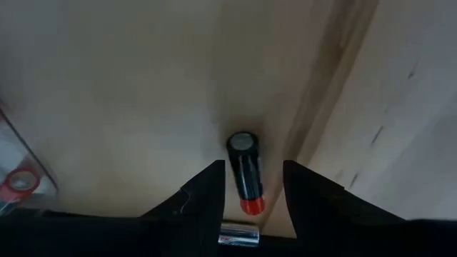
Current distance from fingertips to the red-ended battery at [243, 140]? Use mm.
19 mm
